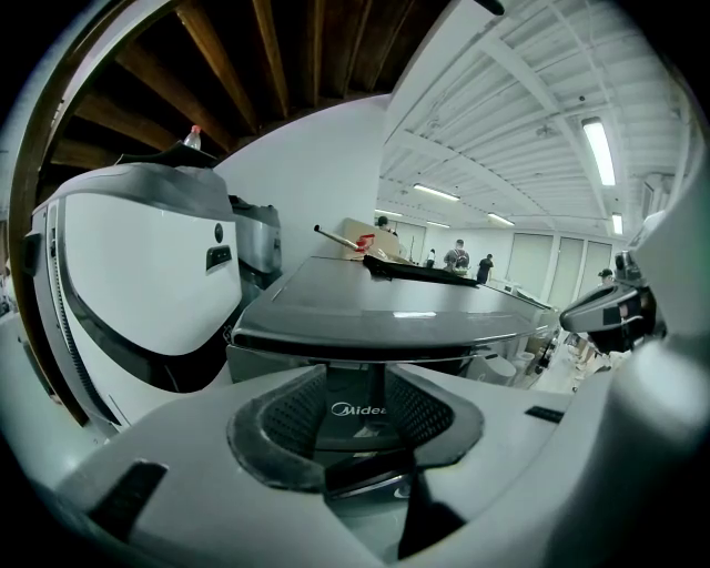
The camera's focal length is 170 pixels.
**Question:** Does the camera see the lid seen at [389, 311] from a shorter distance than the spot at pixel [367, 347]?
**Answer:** no

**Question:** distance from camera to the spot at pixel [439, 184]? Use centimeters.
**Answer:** Roughly 308.8 cm.

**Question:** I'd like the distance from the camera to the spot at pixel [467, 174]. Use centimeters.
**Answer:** Maybe 239.3 cm.

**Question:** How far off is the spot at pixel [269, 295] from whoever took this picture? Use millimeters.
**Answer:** It's about 176 mm away.

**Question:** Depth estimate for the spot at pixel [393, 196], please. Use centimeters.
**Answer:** That's 413.0 cm.

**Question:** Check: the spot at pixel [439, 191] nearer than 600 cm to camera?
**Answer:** yes

